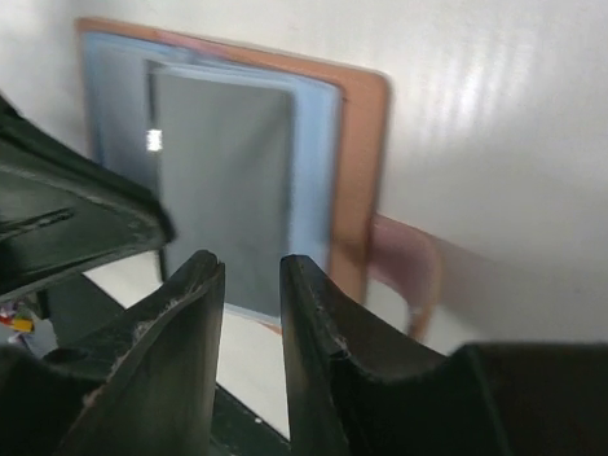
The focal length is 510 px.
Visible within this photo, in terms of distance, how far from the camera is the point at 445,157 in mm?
132

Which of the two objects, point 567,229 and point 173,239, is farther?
point 173,239

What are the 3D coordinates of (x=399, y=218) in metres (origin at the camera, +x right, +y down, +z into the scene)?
(0.027, -0.003, 0.148)

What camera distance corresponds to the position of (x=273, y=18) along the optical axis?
150 mm

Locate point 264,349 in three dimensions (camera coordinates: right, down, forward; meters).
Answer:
(-0.017, 0.051, 0.219)

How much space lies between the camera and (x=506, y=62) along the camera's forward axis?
4.50 inches

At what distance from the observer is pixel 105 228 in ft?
0.606

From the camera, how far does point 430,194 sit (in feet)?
0.456

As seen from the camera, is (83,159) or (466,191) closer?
(466,191)

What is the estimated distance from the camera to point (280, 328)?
0.204 meters

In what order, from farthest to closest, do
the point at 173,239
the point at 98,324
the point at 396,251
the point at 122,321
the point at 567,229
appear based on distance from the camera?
the point at 98,324
the point at 173,239
the point at 396,251
the point at 567,229
the point at 122,321

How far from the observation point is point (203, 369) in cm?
9.7

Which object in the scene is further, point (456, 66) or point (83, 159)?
point (83, 159)

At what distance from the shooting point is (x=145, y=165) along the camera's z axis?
0.718 feet

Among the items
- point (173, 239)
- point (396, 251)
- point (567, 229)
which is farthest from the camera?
point (173, 239)

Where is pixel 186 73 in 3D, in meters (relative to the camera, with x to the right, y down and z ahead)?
(-0.042, -0.056, 0.178)

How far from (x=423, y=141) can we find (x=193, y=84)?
0.088m

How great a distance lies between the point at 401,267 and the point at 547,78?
6.5cm

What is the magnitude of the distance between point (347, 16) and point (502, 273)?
79 millimetres

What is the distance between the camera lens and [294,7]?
0.473 feet

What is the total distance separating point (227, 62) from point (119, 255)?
0.271 feet

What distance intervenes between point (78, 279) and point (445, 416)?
1.141 ft

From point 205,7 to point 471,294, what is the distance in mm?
125
